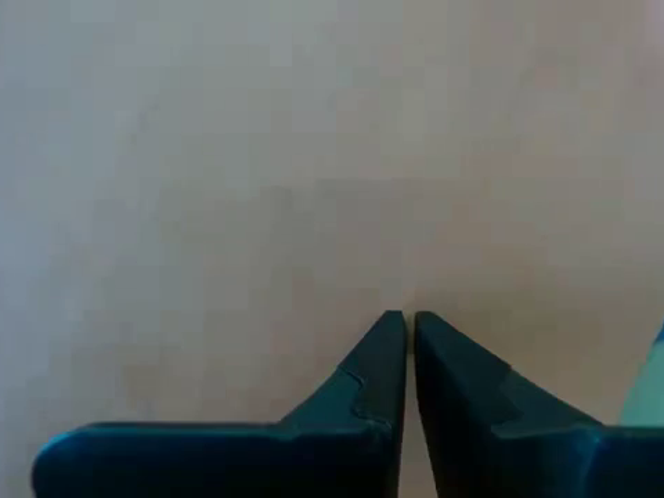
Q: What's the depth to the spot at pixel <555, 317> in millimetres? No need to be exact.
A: 117 mm
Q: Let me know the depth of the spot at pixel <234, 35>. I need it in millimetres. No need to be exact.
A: 113 mm
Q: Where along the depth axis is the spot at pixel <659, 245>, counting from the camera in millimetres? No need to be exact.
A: 119 mm
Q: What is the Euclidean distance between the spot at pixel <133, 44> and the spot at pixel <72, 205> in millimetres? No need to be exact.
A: 42 mm
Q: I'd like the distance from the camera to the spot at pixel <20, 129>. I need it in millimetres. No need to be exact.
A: 110 mm
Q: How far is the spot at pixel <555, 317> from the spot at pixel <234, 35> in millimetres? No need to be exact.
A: 111 mm
